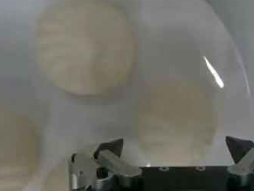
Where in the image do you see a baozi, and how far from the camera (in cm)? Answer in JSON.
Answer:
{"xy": [174, 116], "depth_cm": 24.2}

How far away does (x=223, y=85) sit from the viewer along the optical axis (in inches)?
9.40

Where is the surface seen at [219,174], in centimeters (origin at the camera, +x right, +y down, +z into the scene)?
(5.7, 4.9, 15.0)

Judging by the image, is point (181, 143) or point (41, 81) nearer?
point (41, 81)

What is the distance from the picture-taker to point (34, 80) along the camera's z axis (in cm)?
21.9

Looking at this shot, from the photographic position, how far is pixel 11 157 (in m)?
0.22

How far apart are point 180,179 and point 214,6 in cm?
18.4

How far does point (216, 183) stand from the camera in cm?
14.3

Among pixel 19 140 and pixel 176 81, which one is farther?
pixel 176 81

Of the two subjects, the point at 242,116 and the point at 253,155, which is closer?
the point at 253,155

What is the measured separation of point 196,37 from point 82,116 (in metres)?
0.13

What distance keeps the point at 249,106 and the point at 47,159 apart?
0.20 meters

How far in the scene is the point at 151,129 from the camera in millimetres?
240

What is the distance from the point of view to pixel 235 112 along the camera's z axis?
0.798 ft

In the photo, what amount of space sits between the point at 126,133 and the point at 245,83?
0.13m

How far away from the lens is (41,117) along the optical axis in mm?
222

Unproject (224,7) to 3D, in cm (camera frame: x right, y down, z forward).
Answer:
(10.3, -9.3, 25.1)

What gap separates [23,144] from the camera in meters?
0.22
